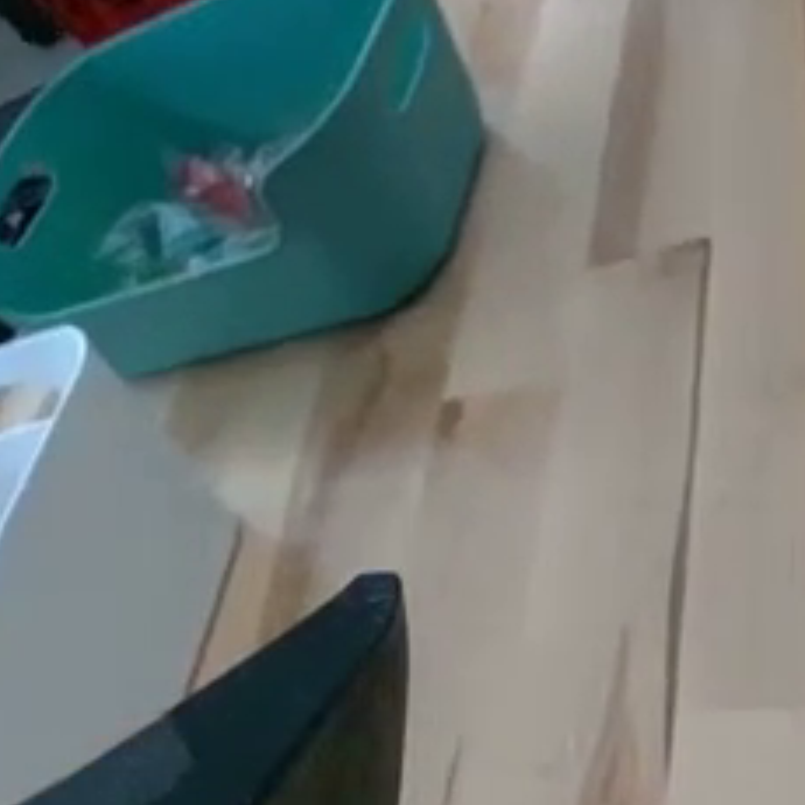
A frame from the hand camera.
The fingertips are 13 cm off the table.
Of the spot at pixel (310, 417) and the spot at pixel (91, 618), the spot at pixel (310, 417) is lower.
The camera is 22 cm above the table.
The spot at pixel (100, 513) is 6 cm above the table.
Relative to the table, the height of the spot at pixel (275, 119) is 2 cm.
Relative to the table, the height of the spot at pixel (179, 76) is 5 cm.
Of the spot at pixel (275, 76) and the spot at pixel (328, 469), the spot at pixel (275, 76) is higher.
